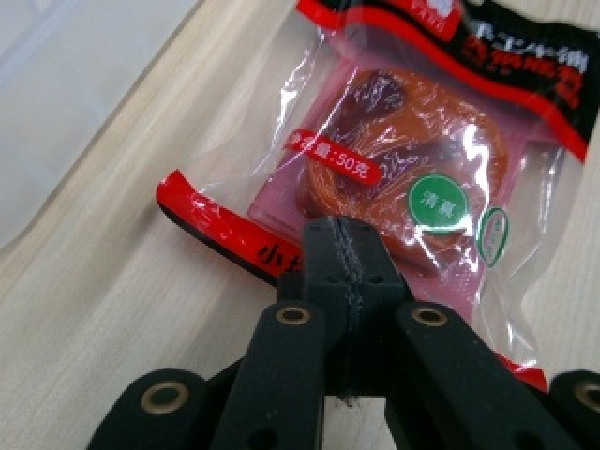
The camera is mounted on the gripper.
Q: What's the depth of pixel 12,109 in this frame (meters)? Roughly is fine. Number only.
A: 0.09
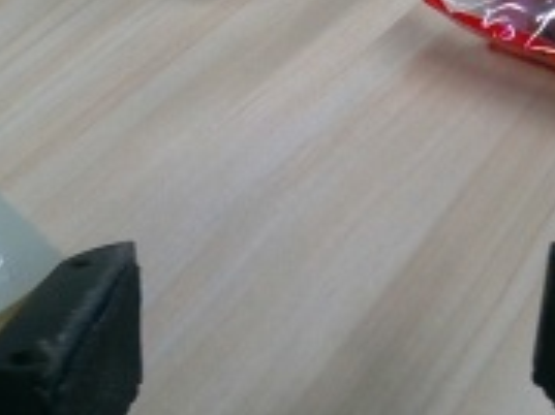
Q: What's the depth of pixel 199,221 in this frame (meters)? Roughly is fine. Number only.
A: 0.16
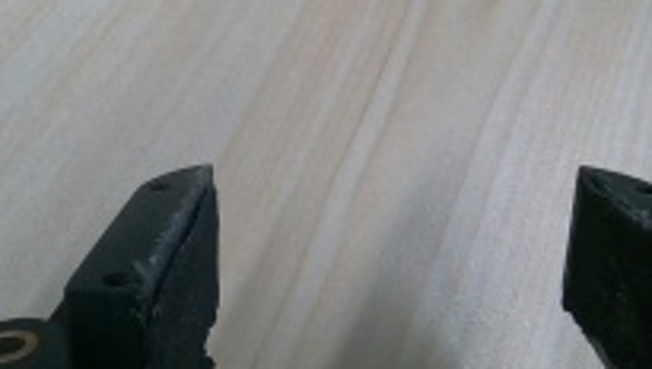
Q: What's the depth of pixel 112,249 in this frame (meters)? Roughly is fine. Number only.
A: 0.07
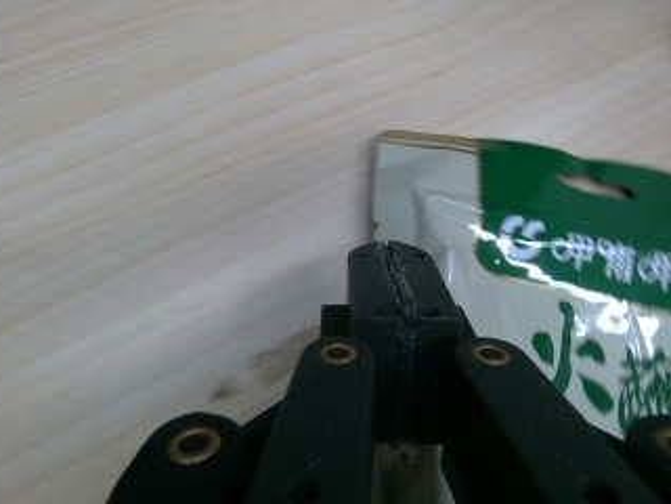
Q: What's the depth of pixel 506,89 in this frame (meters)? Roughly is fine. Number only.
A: 0.15
